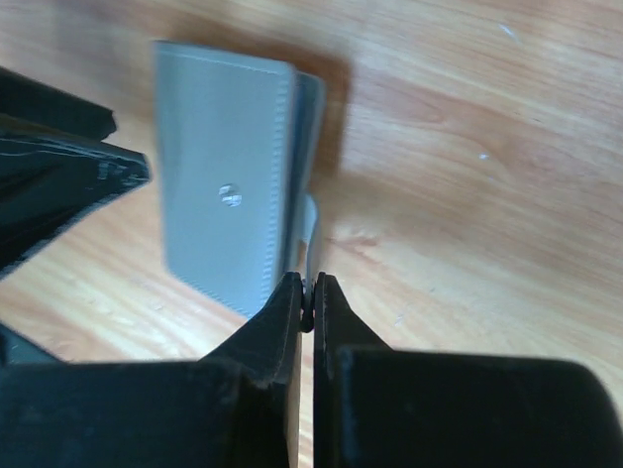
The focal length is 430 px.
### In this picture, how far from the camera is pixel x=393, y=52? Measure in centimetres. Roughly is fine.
approx. 15 centimetres

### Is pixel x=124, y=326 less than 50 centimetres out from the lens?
yes

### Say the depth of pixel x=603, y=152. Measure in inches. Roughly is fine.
approx. 5 inches

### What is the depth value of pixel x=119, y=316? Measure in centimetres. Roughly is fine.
approx. 28 centimetres

